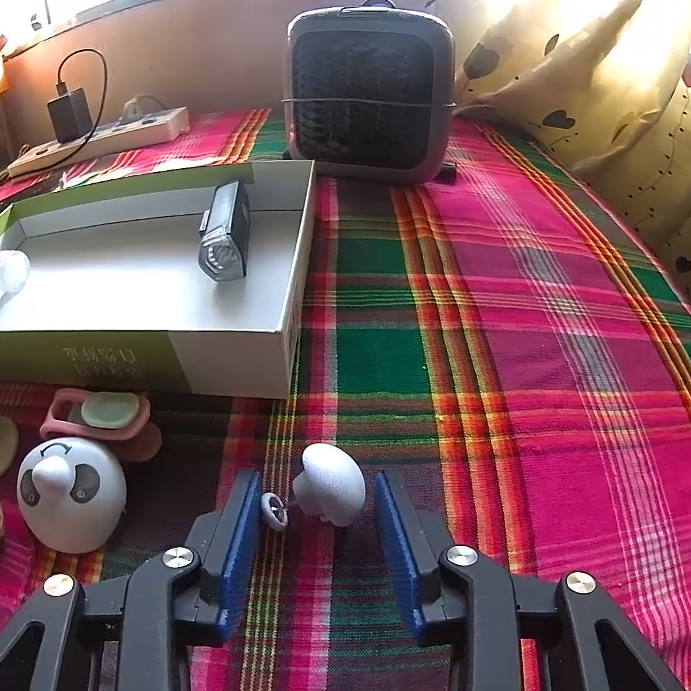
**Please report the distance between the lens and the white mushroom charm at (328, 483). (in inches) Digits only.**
4.2

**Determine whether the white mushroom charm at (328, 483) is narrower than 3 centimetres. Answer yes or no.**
Yes.

